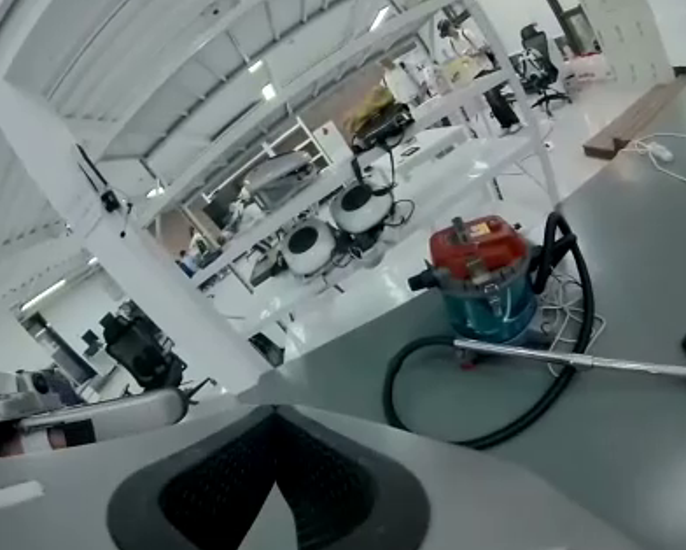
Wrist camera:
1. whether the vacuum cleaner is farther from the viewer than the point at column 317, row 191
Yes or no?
no
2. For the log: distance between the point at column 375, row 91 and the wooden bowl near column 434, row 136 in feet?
The camera can't see the wooden bowl from here.
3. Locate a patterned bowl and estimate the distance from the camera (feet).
The camera can't see the patterned bowl from here.
